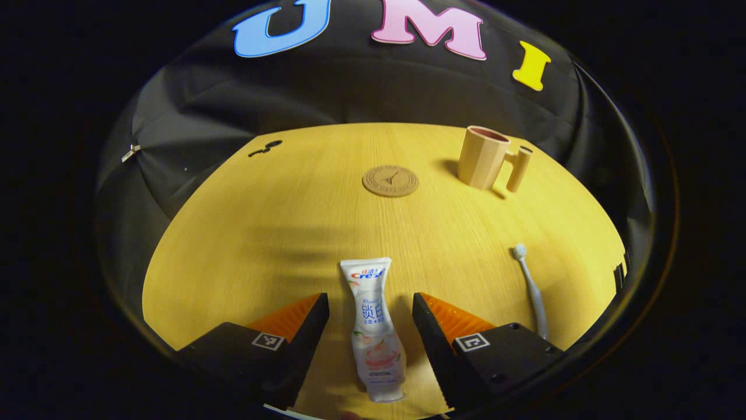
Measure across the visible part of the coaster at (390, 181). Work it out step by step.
True span ≈ 9.4 cm
Edge pixels: (362, 181), (418, 181)
Span in pixels = 418 − 362 = 56 px
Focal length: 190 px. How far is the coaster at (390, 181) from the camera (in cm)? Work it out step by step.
Depth = focal length × true span ÷ span in pixels = 190 × 9.4 ÷ 56 = 31.9 cm
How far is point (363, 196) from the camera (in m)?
0.275
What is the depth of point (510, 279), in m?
0.159
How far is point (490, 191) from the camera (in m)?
0.281
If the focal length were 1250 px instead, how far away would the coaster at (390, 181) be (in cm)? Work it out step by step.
Depth = focal length × true span ÷ span in pixels = 1250 × 9.4 ÷ 56 = 209.8 cm
